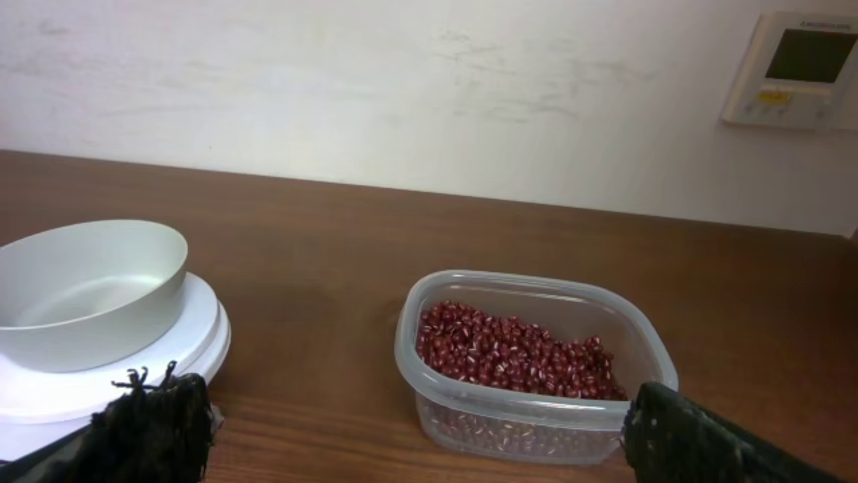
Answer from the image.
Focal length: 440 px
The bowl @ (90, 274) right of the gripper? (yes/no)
no

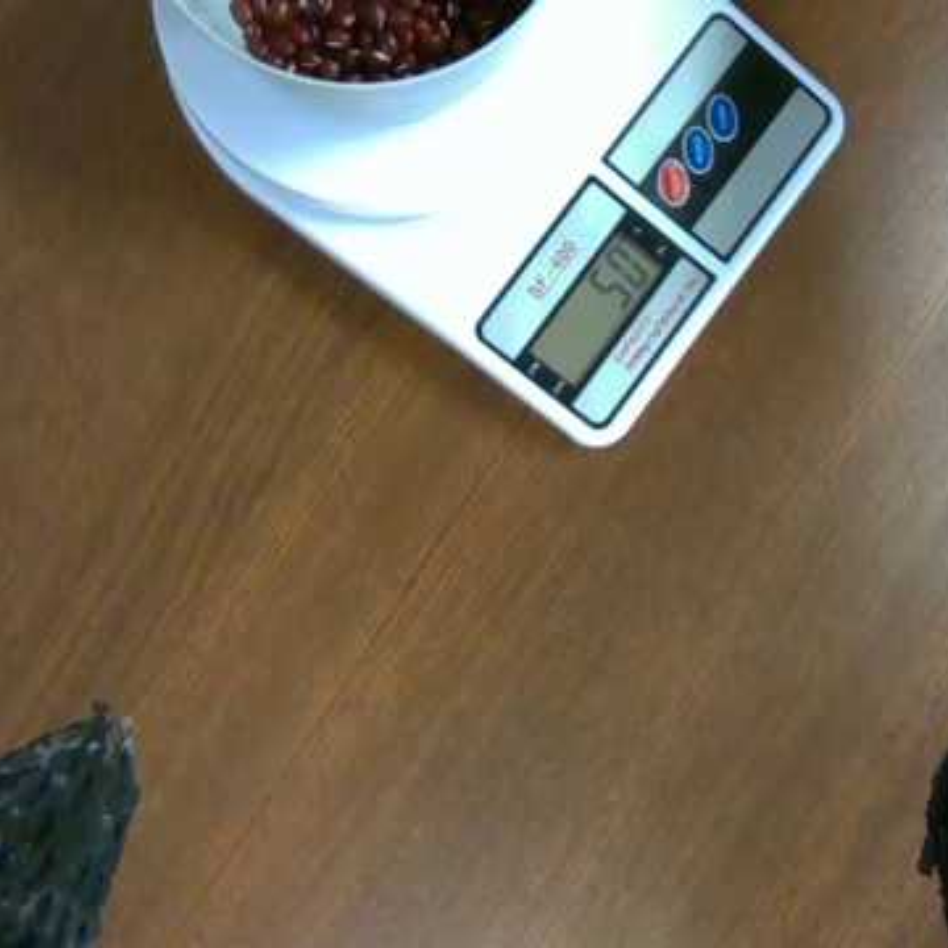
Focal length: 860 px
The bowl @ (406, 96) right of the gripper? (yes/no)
no

